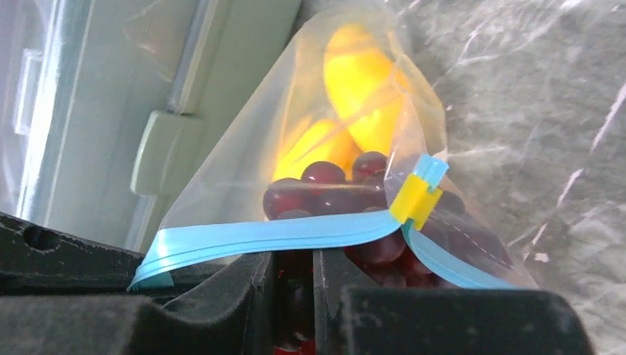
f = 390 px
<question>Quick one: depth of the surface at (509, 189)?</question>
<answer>272 millimetres</answer>
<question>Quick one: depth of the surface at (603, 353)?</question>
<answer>231 millimetres</answer>
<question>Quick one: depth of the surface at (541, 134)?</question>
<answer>260 millimetres</answer>
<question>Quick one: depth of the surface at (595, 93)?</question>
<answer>241 millimetres</answer>
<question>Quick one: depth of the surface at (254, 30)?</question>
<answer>390 millimetres</answer>
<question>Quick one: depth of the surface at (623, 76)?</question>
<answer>232 millimetres</answer>
